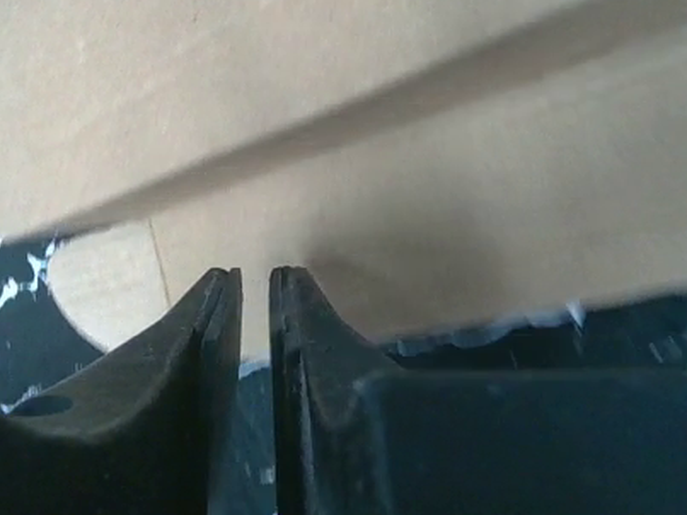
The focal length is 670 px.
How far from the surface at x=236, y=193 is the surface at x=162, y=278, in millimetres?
Just about 40 millimetres.
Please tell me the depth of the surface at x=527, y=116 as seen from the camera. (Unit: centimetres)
14 centimetres or so.
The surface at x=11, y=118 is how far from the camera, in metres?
The depth is 0.14 metres.
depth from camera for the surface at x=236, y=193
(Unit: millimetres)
Around 183 millimetres.
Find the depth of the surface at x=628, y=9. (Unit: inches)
I'd estimate 4 inches.
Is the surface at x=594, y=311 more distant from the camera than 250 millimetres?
No
